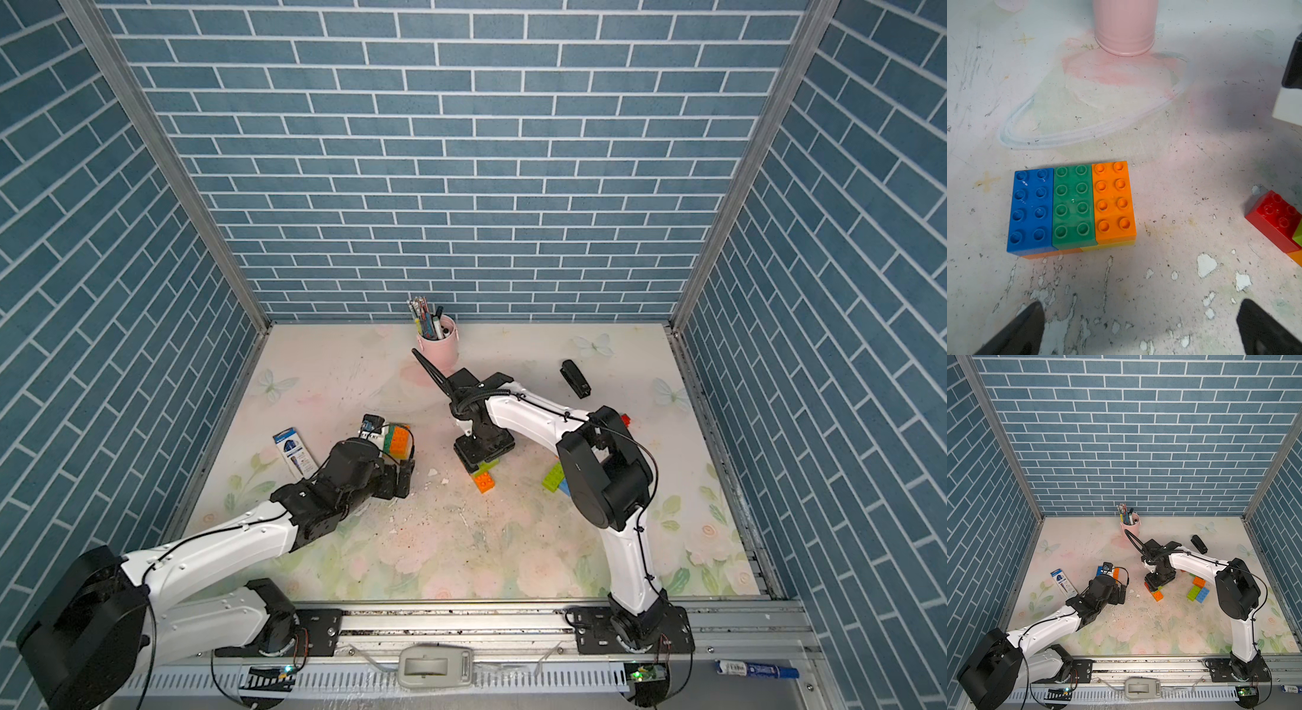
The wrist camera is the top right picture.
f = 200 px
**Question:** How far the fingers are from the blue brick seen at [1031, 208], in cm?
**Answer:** 11.3 cm

